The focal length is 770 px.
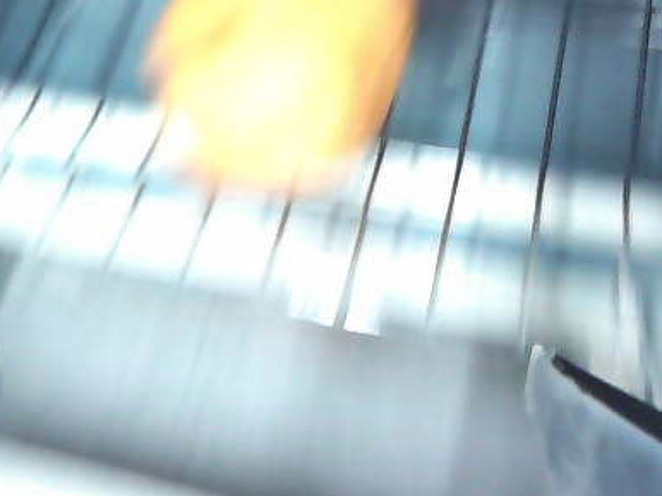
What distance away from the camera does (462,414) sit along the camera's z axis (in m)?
0.271

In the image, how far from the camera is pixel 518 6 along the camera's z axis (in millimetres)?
269

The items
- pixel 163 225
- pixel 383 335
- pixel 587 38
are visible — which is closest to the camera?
pixel 587 38

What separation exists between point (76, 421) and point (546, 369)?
213 mm

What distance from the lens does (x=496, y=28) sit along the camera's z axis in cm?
26.7

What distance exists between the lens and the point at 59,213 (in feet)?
1.013

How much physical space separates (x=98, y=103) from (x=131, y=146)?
2.5 cm

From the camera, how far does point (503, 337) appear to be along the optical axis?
0.906ft

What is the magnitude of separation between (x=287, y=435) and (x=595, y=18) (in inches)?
6.95

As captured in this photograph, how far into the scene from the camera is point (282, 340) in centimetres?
28.4

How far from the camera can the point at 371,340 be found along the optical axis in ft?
0.922

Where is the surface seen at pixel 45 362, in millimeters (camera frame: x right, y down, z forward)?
(-108, 44, 288)

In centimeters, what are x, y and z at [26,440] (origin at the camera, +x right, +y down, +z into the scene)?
(-11.1, 7.0, 27.9)

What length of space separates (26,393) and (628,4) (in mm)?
253

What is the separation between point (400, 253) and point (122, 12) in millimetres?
145

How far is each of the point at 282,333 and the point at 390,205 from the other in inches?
2.53

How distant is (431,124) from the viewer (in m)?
0.262

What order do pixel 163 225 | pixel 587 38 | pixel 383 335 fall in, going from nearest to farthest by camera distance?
pixel 587 38
pixel 383 335
pixel 163 225

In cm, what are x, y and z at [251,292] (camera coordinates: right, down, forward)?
(-3.0, 1.7, 29.1)

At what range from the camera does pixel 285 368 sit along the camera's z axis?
281 mm

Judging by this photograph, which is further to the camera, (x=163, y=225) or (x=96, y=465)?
(x=163, y=225)

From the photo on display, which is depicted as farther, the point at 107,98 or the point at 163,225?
the point at 163,225

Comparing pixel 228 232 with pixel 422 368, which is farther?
pixel 228 232
